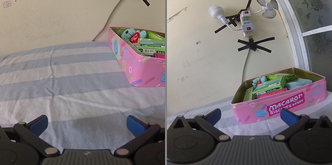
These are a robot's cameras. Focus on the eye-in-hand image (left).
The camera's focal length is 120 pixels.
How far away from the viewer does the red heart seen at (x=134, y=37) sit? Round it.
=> roughly 38 centimeters
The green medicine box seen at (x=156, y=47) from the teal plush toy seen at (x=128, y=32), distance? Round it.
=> roughly 13 centimeters
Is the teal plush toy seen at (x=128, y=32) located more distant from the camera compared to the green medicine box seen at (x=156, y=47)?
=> yes
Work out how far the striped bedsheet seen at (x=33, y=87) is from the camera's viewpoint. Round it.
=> roughly 25 centimeters
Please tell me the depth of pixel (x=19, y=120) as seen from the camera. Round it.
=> roughly 18 centimeters
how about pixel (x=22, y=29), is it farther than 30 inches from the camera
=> no
